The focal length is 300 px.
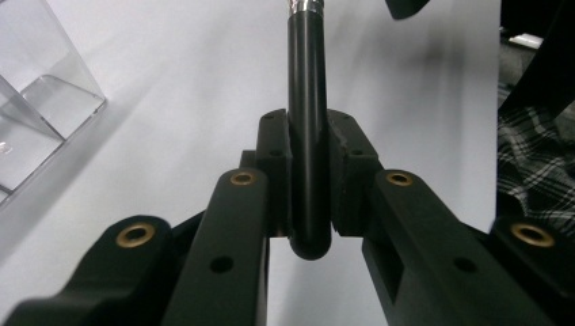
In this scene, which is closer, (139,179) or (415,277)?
(415,277)

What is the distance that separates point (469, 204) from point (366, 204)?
15.9cm

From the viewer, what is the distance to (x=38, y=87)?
0.165m

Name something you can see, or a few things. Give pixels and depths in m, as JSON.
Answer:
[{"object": "organizer", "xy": [41, 116], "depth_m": 0.170}, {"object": "round black handle", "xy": [308, 82], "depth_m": 0.110}, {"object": "plaid sleeve", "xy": [532, 163], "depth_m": 0.246}]

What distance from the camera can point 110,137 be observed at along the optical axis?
20.1 cm

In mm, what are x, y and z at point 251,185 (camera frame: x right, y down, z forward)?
(-9, 6, 77)

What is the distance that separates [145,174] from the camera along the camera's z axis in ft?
0.627

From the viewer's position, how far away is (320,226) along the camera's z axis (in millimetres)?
98

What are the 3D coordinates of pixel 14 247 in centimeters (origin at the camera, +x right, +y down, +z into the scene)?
(-15.0, 4.7, 16.1)

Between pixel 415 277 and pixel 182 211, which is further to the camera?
pixel 182 211

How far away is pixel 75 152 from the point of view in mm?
193

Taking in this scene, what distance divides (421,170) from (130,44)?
0.841 ft

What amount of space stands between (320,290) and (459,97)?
20.8 centimetres

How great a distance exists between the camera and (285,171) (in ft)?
0.286

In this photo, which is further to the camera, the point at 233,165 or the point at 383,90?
the point at 383,90

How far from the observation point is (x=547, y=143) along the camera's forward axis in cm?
26.2

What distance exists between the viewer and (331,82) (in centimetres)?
25.1

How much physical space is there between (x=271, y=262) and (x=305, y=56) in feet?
0.381
